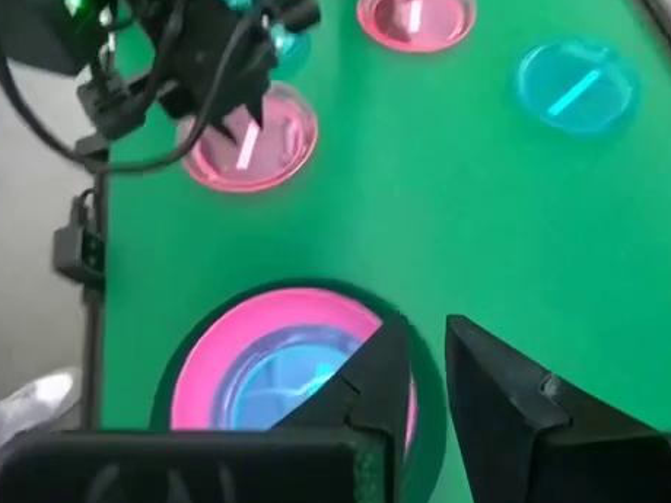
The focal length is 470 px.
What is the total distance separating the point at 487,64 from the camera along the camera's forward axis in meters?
0.592

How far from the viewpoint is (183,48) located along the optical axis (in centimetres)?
31.4

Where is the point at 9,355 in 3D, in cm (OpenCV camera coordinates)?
(-82.4, 26.3, 127.6)

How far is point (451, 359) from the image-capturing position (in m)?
0.095

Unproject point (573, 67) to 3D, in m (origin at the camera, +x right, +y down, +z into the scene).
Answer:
(0.306, -0.236, 0.580)

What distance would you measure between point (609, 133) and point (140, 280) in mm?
548

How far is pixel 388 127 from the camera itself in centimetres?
56.0

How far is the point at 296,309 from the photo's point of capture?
43.1 cm

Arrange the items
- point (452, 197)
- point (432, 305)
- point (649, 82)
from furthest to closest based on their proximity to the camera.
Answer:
point (649, 82)
point (452, 197)
point (432, 305)

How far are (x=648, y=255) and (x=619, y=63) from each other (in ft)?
0.888

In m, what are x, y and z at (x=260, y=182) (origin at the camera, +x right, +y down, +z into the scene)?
(-0.081, -0.076, 0.533)

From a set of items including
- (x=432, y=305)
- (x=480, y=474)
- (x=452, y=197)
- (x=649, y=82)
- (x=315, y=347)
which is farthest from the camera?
(x=649, y=82)

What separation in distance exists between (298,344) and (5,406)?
3.519 feet

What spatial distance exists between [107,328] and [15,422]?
3.009 feet

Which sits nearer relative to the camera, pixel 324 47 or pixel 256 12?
pixel 256 12

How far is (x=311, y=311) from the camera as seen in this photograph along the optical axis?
1.410ft

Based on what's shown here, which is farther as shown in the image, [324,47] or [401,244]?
[324,47]

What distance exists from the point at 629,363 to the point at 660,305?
7.3 centimetres

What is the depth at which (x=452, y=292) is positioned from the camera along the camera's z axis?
46.8 centimetres

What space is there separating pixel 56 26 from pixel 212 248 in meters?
0.281

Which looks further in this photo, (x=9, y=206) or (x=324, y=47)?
(x=9, y=206)

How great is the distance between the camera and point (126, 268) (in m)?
0.502

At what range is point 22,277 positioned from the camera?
1.371 metres
